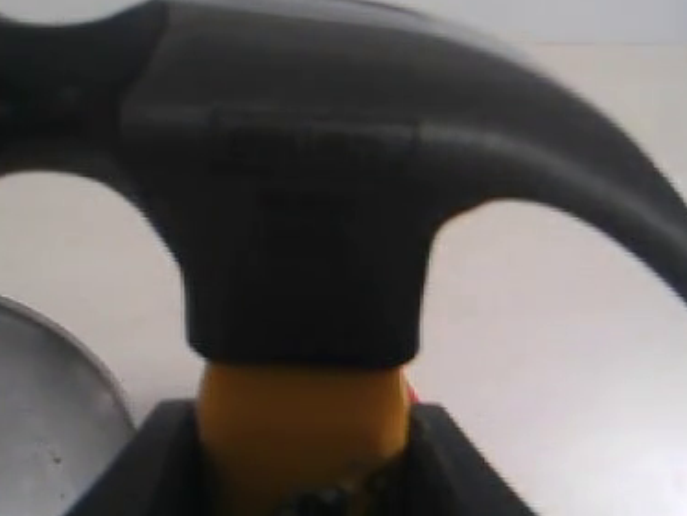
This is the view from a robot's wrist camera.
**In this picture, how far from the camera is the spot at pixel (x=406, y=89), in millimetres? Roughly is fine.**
85 millimeters

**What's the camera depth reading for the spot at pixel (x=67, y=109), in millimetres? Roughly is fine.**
84 millimeters

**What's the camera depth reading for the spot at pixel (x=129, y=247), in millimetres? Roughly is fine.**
500 millimeters

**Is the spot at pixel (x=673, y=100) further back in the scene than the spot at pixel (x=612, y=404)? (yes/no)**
Yes

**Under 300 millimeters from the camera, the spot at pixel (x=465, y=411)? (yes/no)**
No

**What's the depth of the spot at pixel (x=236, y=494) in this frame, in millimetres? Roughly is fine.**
101 millimeters

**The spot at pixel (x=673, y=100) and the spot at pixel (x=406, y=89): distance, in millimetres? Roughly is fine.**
882 millimeters

